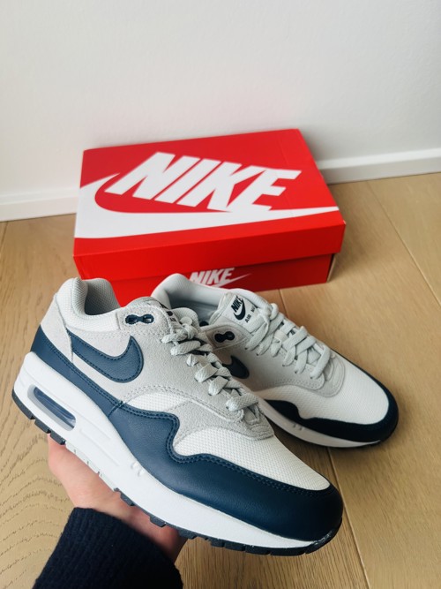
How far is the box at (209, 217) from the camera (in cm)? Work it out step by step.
Edges: (72, 249), (344, 222)
Physical size across the line of sight: about 39.9 cm
Size in pixels = sqrt((344 - 72)^2 + (249 - 222)^2) = 273 px
Focal length: about 440 px
Depth = focal length * physical size / size in pixels = 440 * 39.9 / 273 = 64.3 cm
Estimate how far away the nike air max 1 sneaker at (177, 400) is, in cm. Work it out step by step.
Edges: (47, 308), (324, 545)
Physical size across the line of sight: about 28.8 cm
Size in pixels = sqrt((324 - 47)^2 + (545 - 308)^2) = 365 px
Depth = focal length * physical size / size in pixels = 440 * 28.8 / 365 = 34.7 cm
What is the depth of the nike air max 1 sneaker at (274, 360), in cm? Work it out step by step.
Edges: (161, 281), (381, 441)
Physical size across the line of sight: about 29.8 cm
Size in pixels = sqrt((381 - 161)^2 + (441 - 281)^2) = 272 px
Depth = focal length * physical size / size in pixels = 440 * 29.8 / 272 = 48.2 cm
